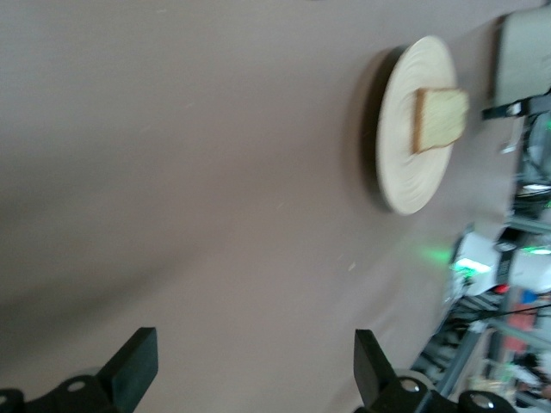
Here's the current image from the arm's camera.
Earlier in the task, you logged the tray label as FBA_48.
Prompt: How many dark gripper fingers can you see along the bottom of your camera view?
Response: Two fingers

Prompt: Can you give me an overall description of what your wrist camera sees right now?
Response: A slice of bread sits on a round, cream-coloured plate on a plain, pale brownish surface. Two black gripper fingers reach in from the bottom of the view. Along the right side is a blurry cluster of equipment with glowing green lights, cables and metal framing.

Prompt: Which has the larger distance to the camera, pixel [57, 360] or the bread seen at [441, 118]?
Response: the bread seen at [441, 118]

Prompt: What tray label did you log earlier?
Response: The tray label I logged earlier was FBA_48.

Prompt: Can you estimate how far the plate seen at [405, 173] is from the bread seen at [441, 118]?
Response: 121 mm

Prompt: depth of the plate seen at [405, 173]
Response: 608 mm

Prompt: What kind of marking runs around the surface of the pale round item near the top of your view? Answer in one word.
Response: Rings

